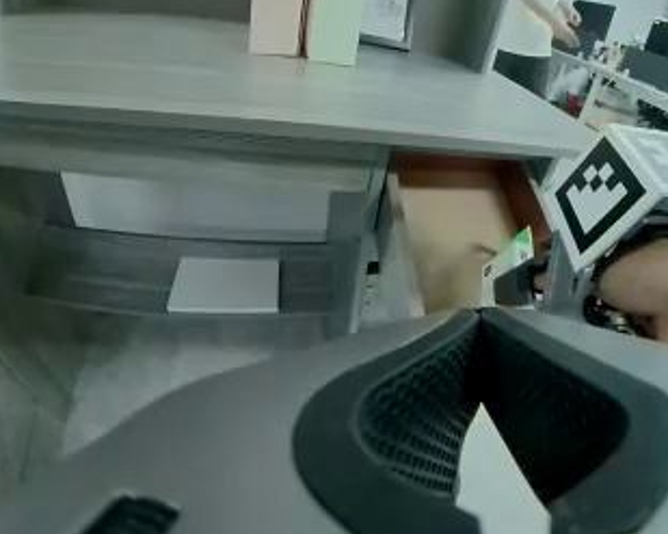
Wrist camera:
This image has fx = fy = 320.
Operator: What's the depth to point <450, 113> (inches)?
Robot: ~11.1 in
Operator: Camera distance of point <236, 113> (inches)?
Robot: ~9.0 in
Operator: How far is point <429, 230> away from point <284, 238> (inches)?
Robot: ~16.2 in
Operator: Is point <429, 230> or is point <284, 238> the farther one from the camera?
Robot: point <284, 238>
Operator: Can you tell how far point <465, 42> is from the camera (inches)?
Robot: ~20.1 in
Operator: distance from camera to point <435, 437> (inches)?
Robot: ~3.8 in
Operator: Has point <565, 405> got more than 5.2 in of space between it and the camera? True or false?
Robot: false
